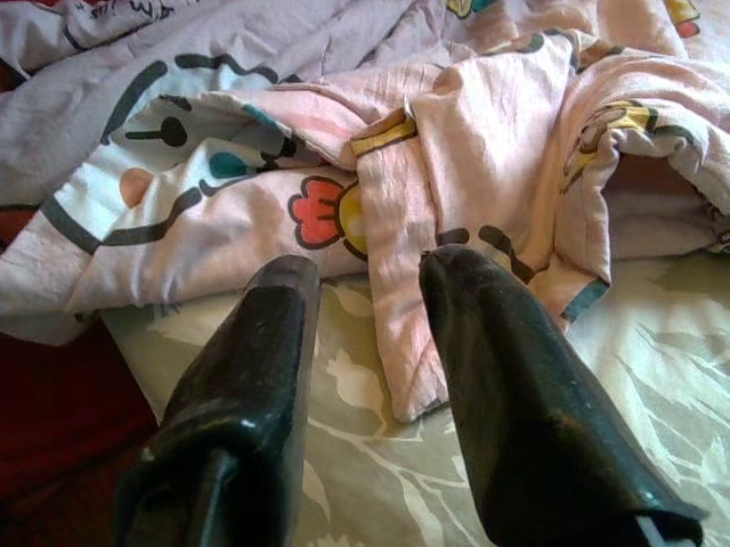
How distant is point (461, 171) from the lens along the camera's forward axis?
0.269 meters

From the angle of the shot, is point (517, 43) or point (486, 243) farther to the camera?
point (517, 43)

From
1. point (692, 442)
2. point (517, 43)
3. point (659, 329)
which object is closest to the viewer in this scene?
point (692, 442)

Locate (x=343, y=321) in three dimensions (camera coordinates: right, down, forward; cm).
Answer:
(-1.0, 3.1, 27.4)

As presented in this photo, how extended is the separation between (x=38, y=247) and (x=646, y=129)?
337mm

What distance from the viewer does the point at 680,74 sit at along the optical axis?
28.7 centimetres

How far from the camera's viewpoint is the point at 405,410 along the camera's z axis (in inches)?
9.17

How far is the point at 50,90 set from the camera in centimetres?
31.2

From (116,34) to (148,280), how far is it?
21.0 centimetres

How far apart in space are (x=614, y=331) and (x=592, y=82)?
0.183 metres

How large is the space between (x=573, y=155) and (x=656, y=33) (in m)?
0.323

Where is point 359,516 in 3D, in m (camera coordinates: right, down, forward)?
(0.000, 0.124, 0.228)

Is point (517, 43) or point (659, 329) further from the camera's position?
point (517, 43)

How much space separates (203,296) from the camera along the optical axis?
284mm

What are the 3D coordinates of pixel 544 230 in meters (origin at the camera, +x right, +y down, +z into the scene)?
(0.111, -0.024, 0.272)

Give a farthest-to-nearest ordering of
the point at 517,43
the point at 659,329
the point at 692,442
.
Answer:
the point at 517,43 > the point at 659,329 > the point at 692,442

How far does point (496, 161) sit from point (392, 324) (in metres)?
0.116

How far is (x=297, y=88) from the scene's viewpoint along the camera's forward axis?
31.9cm

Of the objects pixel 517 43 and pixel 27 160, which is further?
pixel 517 43

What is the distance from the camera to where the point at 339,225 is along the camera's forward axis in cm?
28.1

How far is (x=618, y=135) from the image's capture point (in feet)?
0.760

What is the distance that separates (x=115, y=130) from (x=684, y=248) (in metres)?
0.383

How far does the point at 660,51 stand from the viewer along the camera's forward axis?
0.443 metres
